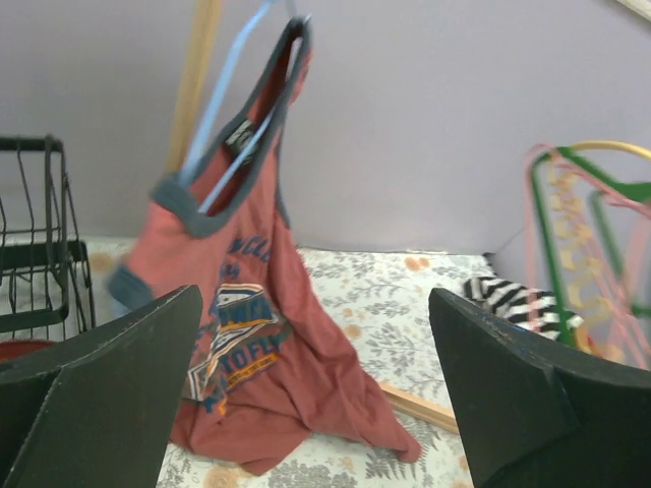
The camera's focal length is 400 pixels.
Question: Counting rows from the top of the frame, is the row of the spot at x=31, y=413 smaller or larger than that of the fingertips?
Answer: larger

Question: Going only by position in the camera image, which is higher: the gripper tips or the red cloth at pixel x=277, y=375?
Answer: the gripper tips

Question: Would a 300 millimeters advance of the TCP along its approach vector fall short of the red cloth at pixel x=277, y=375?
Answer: no

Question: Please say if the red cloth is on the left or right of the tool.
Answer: left

